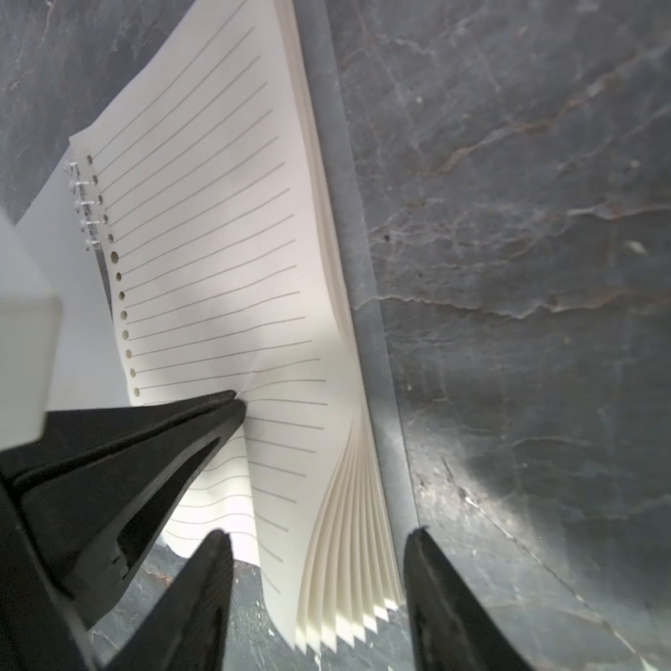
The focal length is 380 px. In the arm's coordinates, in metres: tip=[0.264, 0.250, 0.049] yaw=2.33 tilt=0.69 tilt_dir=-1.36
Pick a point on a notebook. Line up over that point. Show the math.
Notebook: pixel (196, 169)
Spot straight below the gripper: (386, 483)
Offset right in the picture ~ -0.082 m
Offset up in the picture ~ 0.105 m
Picture right, in the arm's axes = (cos(yaw), sin(yaw)) = (cos(2.33), sin(2.33)) = (-0.688, 0.725)
Picture up, in the arm's axes = (-sin(yaw), cos(yaw)) = (-0.725, -0.688)
Move = offset right * picture right + offset up * picture up = -0.082 * (-0.688, 0.725) + 0.105 * (-0.725, -0.688) = (-0.020, -0.132) m
Goal = tip + move = (0.264, 0.250) + (-0.020, -0.132) = (0.244, 0.118) m
Distance to move = sqrt((-0.020)**2 + (-0.132)**2) = 0.134 m
Lined up already (within 0.02 m)? 0.134 >= 0.02, so no
